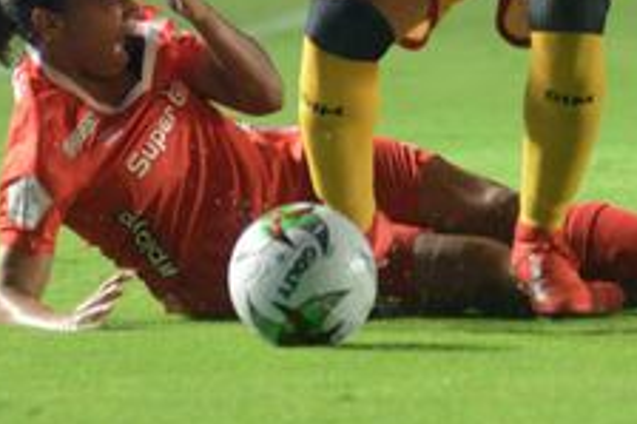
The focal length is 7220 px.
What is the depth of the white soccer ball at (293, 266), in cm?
1458.6
